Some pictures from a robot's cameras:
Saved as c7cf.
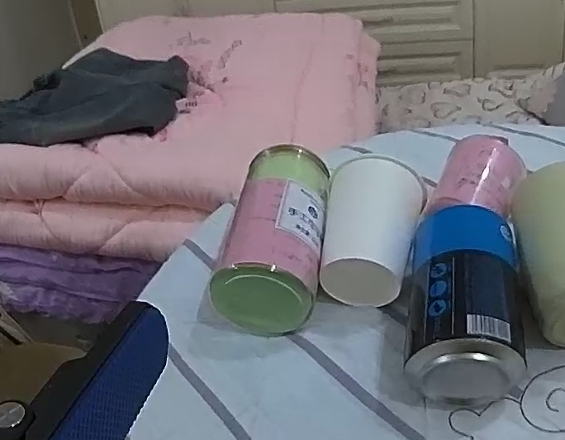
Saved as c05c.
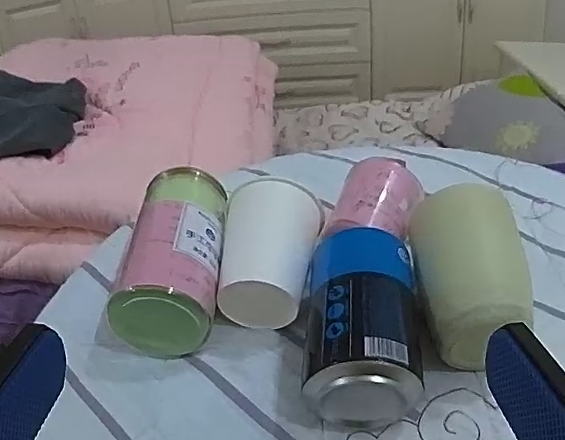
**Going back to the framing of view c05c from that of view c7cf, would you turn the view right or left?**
right

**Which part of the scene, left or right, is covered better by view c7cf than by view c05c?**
left

